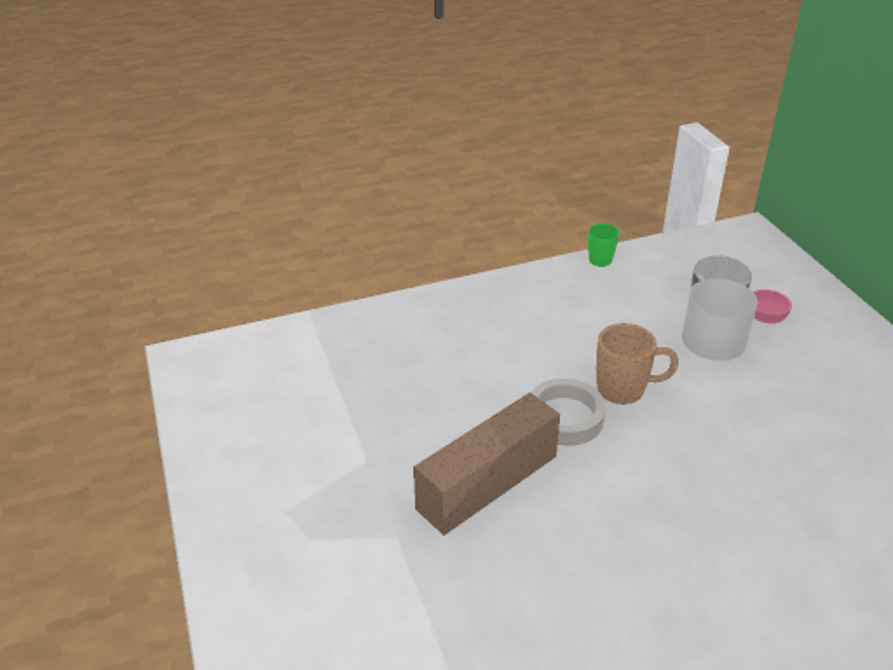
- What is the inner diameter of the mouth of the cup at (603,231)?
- Approx. 4 cm
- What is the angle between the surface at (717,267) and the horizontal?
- Approx. 0 degrees
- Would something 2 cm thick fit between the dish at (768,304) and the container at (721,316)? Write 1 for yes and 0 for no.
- 1
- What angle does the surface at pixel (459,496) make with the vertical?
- Approx. 0 degrees
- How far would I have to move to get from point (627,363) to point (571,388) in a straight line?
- Approx. 9 cm
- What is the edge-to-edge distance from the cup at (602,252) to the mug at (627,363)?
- Approx. 24 cm
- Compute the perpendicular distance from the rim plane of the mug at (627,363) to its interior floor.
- Approx. 8 cm
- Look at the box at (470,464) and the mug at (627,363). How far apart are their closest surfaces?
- Approx. 12 cm
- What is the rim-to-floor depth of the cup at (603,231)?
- Approx. 5 cm
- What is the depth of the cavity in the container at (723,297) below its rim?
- Approx. 7 cm
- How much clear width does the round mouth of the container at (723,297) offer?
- Approx. 8 cm
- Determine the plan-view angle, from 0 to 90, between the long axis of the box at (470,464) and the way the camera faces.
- Approx. 50 degrees
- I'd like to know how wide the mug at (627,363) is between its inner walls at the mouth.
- Approx. 6 cm
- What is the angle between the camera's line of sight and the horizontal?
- Approx. 39 degrees
